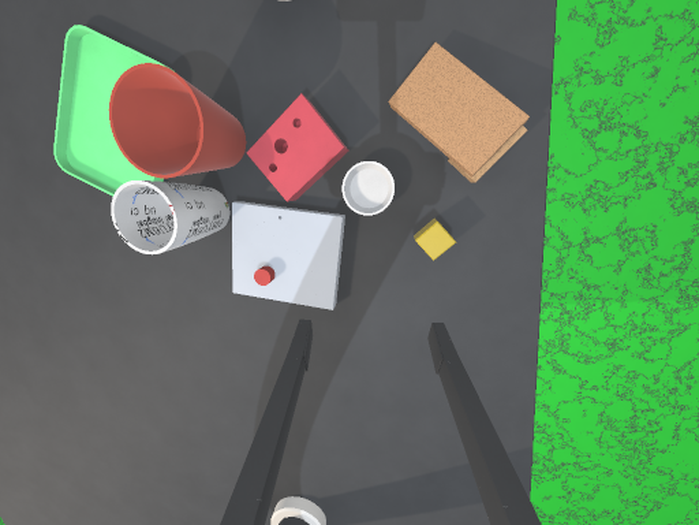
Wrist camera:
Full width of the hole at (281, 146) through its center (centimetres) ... 1.5 cm
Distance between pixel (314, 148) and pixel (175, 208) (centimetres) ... 14.4 cm
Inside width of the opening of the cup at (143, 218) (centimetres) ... 6.2 cm
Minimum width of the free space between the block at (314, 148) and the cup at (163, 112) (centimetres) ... 1.4 cm
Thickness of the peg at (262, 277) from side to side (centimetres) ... 2.1 cm
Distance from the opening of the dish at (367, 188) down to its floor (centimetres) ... 1.2 cm
